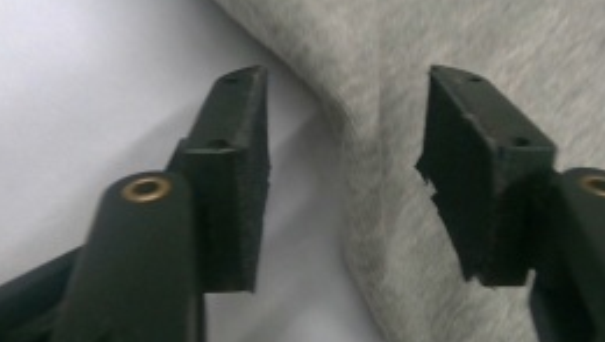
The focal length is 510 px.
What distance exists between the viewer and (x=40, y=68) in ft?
0.375

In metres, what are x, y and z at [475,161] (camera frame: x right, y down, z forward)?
(0.029, -0.002, 0.083)

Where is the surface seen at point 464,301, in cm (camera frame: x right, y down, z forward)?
(3.7, 3.0, 11.6)

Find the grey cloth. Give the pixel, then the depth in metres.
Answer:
(527, 3), 0.142 metres

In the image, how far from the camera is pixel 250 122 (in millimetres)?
85

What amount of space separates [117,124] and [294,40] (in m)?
0.045

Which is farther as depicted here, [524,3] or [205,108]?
[524,3]

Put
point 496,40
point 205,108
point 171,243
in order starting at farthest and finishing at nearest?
point 496,40, point 205,108, point 171,243

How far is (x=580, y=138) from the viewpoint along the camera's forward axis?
0.132m

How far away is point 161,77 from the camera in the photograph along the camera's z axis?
0.118 m

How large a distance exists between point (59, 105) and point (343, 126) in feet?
0.207

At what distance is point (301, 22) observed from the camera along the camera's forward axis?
3.90 inches

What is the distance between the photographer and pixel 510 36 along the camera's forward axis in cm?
13.8

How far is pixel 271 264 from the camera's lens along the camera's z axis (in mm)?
112

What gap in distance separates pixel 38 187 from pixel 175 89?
3.6 cm

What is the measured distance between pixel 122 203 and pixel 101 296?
0.017m

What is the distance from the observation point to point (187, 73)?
12.0 centimetres

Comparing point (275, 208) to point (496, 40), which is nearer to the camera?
point (275, 208)
